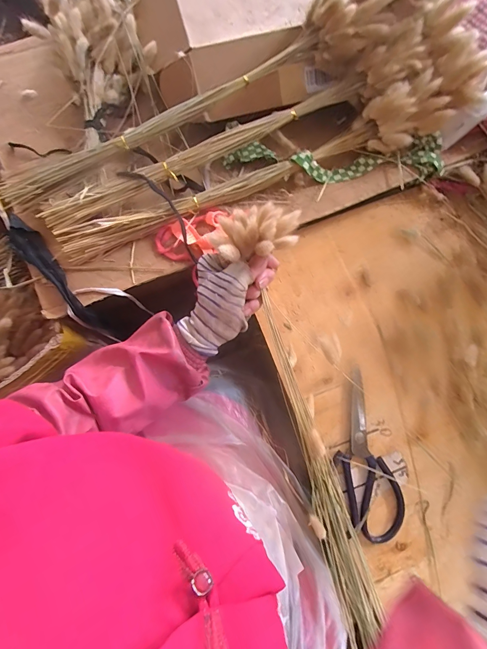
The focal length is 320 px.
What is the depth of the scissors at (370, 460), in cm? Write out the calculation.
Edges: (352, 373), (399, 531)
Real size across the view: about 20.8 cm
Size in pixels = sqrt((399 - 352)^2 + (531 - 373)^2) = 165 px
Depth = focal length * real size / size in pixels = 320 * 20.8 / 165 = 40.3 cm
